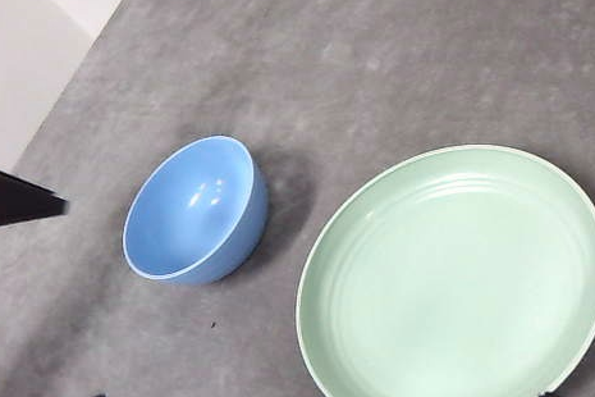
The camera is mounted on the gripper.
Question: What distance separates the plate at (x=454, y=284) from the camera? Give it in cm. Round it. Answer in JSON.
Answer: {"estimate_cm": 37}

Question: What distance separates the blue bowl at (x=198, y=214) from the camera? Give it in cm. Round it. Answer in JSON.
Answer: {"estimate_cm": 52}

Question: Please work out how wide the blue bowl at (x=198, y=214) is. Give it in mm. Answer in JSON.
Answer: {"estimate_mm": 129}

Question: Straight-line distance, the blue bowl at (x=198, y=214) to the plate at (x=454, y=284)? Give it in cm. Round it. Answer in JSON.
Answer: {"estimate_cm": 26}

